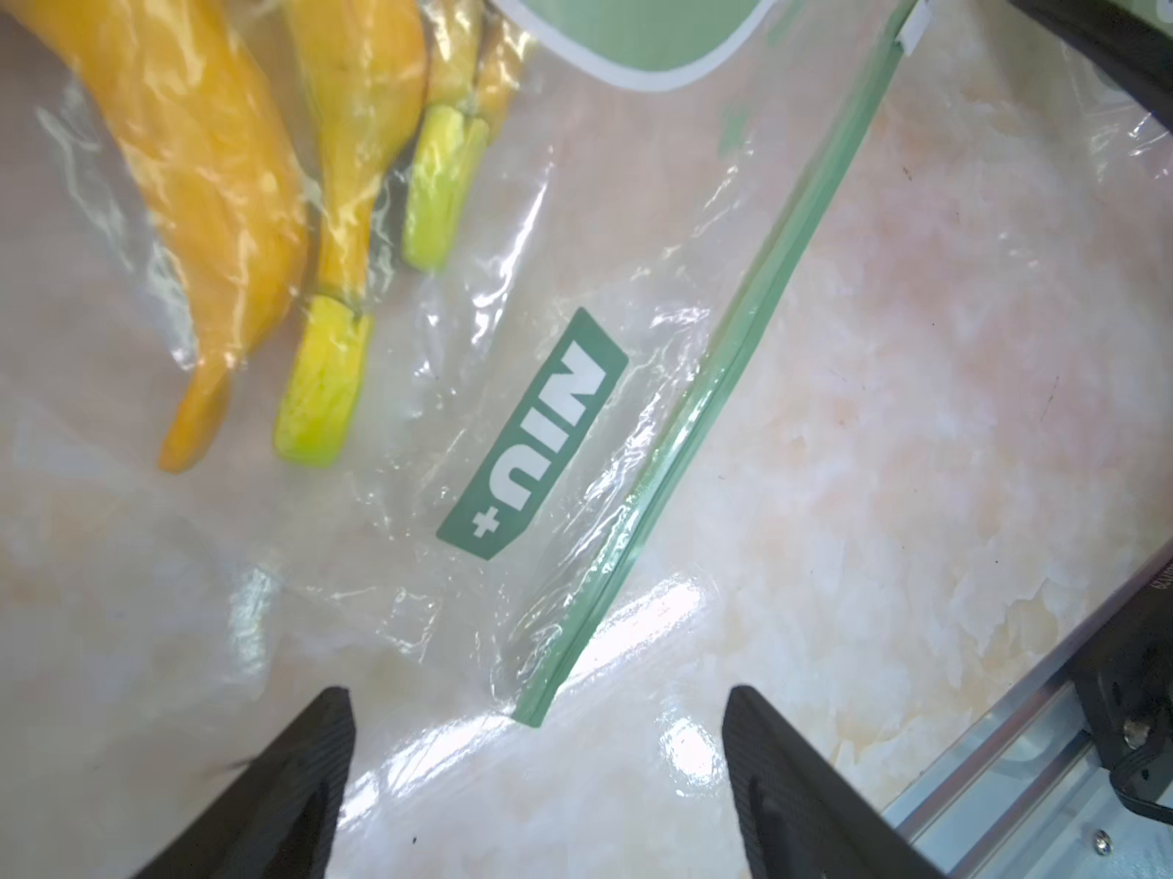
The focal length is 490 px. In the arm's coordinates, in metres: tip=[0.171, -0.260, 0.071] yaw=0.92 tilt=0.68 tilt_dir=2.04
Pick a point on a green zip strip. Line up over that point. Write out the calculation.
Green zip strip: pixel (627, 538)
Spot straight below the gripper: (484, 635)
Gap right in the image ≈ 0.049 m
Gap up in the image ≈ 0.026 m
Image right, in the arm's axes = (cos(yaw), sin(yaw)) = (cos(0.92), sin(0.92)) = (0.606, 0.796)
Image up, in the arm's axes = (-sin(yaw), cos(yaw)) = (-0.796, 0.606)
Move = gap right · image right + gap up · image up = 0.049 · (0.606, 0.796) + 0.026 · (-0.796, 0.606) = (0.009, 0.055) m
New position = tip + move = (0.171, -0.260) + (0.009, 0.055) = (0.180, -0.205) m
Length of the move = √(0.009² + 0.055²) = 0.056 m
Already lined up (within 0.02 m)? 0.056 ≥ 0.02, so no
